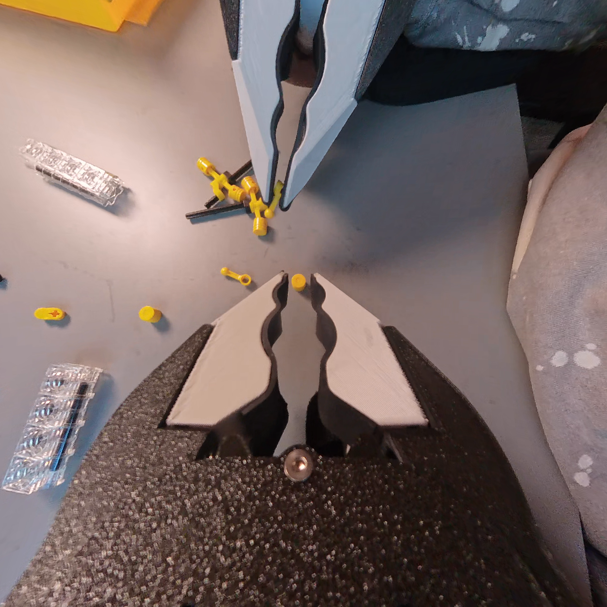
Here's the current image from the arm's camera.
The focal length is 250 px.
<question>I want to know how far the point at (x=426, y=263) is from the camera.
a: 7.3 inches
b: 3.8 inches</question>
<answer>a</answer>
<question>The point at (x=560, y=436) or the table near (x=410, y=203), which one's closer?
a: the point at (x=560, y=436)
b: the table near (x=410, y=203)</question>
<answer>a</answer>
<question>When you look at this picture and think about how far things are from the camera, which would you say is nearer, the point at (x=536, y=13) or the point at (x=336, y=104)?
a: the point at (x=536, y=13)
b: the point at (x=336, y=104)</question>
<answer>b</answer>
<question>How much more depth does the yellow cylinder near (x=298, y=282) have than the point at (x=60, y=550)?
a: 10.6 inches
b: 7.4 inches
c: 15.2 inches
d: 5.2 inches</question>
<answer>d</answer>
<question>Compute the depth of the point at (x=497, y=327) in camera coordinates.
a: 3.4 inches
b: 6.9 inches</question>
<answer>b</answer>
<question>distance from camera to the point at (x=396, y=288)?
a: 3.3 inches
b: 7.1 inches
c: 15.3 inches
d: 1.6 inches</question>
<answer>b</answer>
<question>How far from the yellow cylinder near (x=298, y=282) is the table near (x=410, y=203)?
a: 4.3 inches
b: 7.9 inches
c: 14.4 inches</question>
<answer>a</answer>
